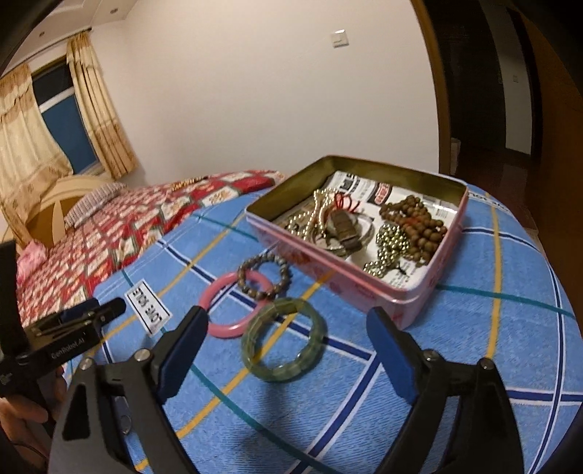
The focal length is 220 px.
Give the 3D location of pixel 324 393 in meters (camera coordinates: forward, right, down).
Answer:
(0.120, 0.026, 0.093)

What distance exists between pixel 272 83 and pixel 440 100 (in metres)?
0.977

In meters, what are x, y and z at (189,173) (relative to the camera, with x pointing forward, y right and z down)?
(2.098, -0.995, -0.791)

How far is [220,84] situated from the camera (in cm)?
123.4

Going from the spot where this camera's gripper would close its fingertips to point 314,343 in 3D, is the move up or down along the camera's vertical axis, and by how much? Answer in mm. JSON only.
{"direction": "down", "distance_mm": 29}

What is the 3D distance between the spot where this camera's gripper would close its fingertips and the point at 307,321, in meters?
0.049

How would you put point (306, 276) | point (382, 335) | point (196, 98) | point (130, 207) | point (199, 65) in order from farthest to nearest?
point (196, 98) > point (199, 65) > point (130, 207) > point (306, 276) > point (382, 335)

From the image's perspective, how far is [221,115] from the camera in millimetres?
1432

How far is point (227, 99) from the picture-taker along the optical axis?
4.303ft

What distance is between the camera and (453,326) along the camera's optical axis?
0.395ft

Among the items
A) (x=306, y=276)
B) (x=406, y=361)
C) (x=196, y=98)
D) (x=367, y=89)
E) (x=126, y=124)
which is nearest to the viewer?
(x=406, y=361)

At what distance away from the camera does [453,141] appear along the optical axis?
126.7 cm

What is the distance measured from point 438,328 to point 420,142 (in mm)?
1194

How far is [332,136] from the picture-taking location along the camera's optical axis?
3.900 feet

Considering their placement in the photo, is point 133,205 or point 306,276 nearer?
point 306,276

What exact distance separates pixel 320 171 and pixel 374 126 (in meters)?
1.008

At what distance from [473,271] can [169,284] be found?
32.8cm

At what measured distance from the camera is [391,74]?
761 mm

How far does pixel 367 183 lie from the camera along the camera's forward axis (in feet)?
0.889

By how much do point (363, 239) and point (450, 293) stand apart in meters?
0.101

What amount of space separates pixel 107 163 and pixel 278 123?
64.43 inches

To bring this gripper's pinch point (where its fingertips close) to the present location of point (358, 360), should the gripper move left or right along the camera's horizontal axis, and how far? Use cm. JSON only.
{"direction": "right", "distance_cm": 4.9}

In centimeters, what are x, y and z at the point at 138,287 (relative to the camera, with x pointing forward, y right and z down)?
(25.4, -19.9, 5.2)

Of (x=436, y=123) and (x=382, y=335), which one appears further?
(x=436, y=123)

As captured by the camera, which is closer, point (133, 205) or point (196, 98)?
point (133, 205)

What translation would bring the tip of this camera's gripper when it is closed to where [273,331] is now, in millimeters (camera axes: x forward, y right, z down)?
(42, -10, 30)

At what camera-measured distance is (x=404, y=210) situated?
0.197m
